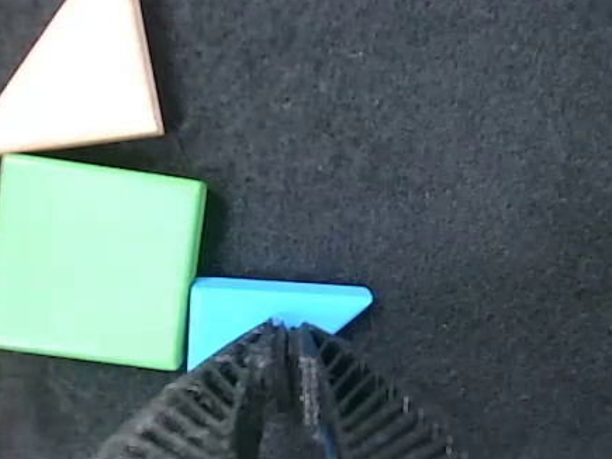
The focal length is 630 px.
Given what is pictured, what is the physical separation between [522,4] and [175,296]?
8.9 centimetres

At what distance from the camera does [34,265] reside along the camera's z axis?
122 millimetres

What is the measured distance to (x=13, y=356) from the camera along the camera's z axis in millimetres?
133

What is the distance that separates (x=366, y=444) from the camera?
0.093m

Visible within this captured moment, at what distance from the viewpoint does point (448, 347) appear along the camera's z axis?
0.429 feet

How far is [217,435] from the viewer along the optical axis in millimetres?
95

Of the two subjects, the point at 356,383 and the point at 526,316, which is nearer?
the point at 356,383

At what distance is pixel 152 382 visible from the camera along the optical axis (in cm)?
13.2

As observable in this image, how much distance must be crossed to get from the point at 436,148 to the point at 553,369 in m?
0.053

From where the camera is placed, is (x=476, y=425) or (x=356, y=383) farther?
(x=476, y=425)

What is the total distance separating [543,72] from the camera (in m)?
0.128

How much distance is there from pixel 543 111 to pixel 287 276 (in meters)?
0.062

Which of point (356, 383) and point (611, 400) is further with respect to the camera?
point (611, 400)

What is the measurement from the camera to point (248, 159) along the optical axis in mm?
130

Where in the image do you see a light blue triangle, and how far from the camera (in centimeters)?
[276,313], 12.3 centimeters

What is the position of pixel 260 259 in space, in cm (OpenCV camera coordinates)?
(-0.9, 0.6, 13.1)

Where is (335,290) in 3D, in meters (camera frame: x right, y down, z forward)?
(0.006, 0.012, 0.123)

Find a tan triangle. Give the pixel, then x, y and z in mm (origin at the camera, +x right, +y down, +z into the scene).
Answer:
[79,69], at (-42, -29, 123)

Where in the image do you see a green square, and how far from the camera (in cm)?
(93, 259), 12.2 cm

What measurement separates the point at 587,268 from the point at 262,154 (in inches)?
2.82
